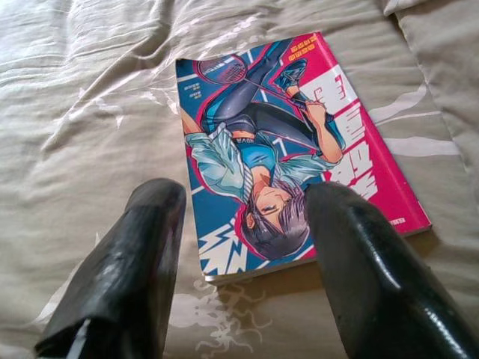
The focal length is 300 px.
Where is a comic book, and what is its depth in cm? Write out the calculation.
Location: (277, 121)
Edges: (189, 173), (378, 132)
Size in pixels = √((378 − 189)² + (173 − 132)²) = 193 px
True size ≈ 14.3 cm
Distance = focal length × true size / size in pixels = 300 × 14.3 / 193 = 22.2 cm
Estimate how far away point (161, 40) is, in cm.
35.0
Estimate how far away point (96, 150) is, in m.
0.285
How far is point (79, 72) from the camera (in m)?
0.353
